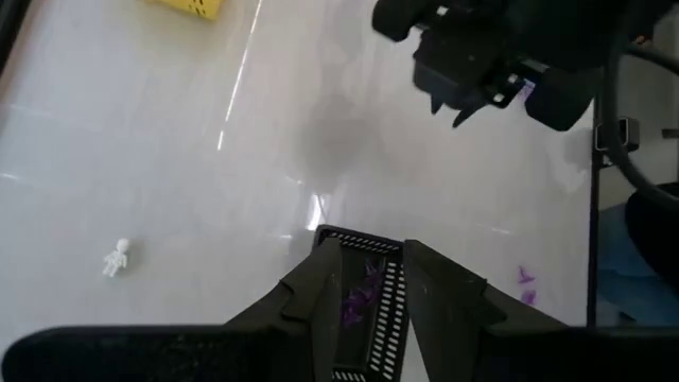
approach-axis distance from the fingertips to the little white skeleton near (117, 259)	18.0 cm
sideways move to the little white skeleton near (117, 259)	Left by 22.0 cm
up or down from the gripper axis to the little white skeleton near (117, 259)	Down
